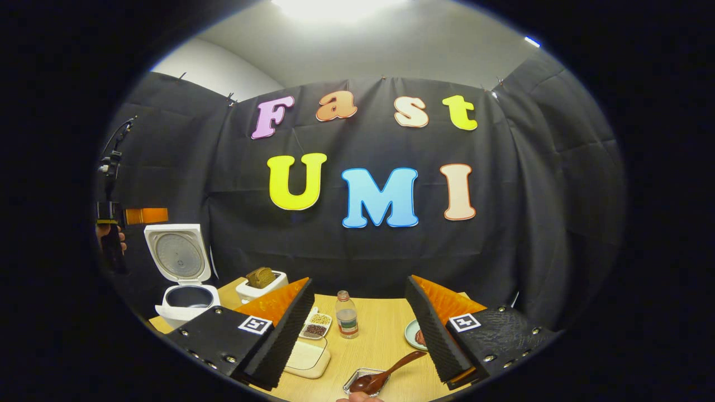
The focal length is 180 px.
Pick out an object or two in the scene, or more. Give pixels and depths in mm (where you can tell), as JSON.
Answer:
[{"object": "wooden table", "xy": [385, 329], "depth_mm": 459}, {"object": "rice cooker", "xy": [181, 299]}, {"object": "brown wooden spoon", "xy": [385, 373]}, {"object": "small bottle", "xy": [346, 314], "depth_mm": 402}]

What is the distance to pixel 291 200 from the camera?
0.840 metres

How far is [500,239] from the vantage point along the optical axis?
666mm

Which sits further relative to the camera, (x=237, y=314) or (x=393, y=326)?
(x=393, y=326)

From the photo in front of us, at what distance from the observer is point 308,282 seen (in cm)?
13.4

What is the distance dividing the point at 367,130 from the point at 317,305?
94.3cm

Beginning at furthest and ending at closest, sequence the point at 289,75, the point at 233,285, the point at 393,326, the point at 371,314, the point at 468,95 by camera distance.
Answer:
the point at 289,75 → the point at 468,95 → the point at 233,285 → the point at 371,314 → the point at 393,326

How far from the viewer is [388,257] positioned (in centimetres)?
76.9

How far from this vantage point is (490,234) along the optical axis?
0.690 metres

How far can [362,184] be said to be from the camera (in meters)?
0.806

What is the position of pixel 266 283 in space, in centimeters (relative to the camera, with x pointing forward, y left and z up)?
(50.5, 32.1, -31.2)

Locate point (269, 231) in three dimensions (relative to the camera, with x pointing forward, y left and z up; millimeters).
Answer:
(843, 467, -159)

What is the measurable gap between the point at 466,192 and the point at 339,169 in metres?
0.617

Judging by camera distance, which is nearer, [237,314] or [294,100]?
[237,314]

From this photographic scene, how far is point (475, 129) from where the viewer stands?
756mm

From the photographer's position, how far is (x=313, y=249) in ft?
2.678

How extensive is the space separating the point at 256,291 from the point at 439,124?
45.33 inches

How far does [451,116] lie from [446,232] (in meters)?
0.710
